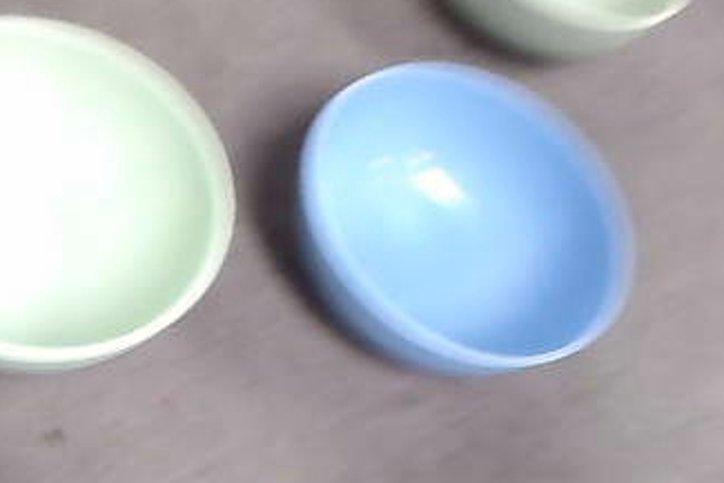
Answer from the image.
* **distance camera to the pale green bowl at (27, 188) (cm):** 40
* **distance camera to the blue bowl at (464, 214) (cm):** 45
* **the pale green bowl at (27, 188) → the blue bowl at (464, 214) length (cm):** 19
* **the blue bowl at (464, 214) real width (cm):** 14
